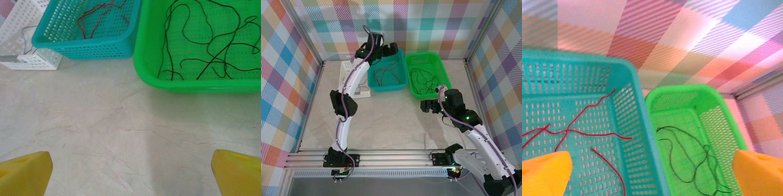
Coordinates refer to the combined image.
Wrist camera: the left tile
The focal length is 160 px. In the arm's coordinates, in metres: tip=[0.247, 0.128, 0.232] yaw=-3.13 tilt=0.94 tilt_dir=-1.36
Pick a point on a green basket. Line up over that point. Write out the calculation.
Green basket: pixel (183, 86)
Spot straight below the gripper: (163, 170)
Error right in the image ≈ 0.048 m
Error up in the image ≈ 0.110 m
Image right, in the arm's axes = (cos(yaw), sin(yaw)) = (cos(-3.13), sin(-3.13)) = (-1.000, -0.012)
Image up, in the arm's axes = (-sin(yaw), cos(yaw)) = (0.012, -1.000)
Move = error right · image right + error up · image up = 0.048 · (-1.000, -0.012) + 0.110 · (0.012, -1.000) = (-0.047, -0.111) m
New position = tip + move = (0.247, 0.128) + (-0.047, -0.111) = (0.200, 0.017) m
Length of the move = √((-0.047)² + (-0.111)²) = 0.121 m
Already lined up (within 0.02 m)? 0.121 ≥ 0.02, so no
